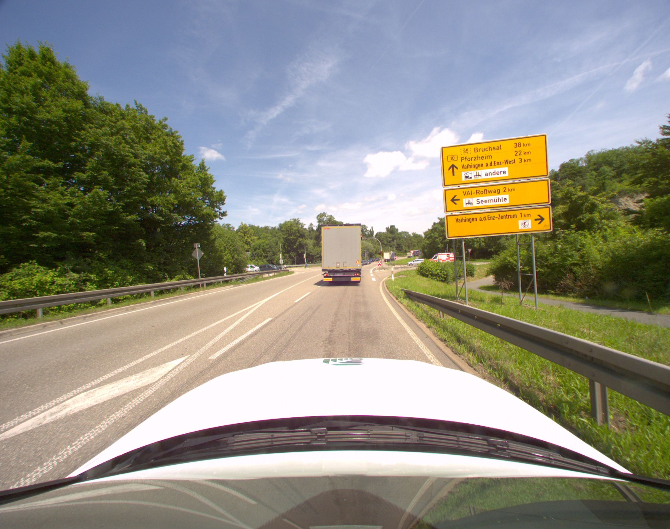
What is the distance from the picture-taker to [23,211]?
29.2 ft

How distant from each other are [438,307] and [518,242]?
2234cm

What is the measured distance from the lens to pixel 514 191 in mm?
7478

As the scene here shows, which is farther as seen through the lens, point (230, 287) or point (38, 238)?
point (230, 287)

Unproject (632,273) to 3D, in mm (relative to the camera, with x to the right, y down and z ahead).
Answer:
(12490, 444, 10679)

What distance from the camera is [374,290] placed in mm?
13407

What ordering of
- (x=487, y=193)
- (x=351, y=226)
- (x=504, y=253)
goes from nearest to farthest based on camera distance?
(x=487, y=193)
(x=351, y=226)
(x=504, y=253)

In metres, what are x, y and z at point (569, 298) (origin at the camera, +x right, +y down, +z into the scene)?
(11.64, 1.77, 12.71)

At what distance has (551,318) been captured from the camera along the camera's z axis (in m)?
5.62

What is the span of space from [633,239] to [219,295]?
19.6 m

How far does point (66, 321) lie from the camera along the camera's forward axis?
6819 mm

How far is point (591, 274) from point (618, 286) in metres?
2.14

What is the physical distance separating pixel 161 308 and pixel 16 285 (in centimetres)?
413

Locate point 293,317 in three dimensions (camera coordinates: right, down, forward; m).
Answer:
(-1.32, 1.55, 7.17)

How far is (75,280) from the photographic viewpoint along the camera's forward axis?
995cm

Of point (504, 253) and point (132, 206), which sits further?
point (504, 253)

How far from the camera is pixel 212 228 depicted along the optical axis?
65.1ft

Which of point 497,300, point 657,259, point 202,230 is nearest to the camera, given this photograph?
point 497,300

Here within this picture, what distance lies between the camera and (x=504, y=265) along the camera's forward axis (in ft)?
69.5

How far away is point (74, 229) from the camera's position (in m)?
10.5

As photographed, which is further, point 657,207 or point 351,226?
point 351,226

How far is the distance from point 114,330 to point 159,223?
1030 cm

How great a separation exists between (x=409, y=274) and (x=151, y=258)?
1924 cm
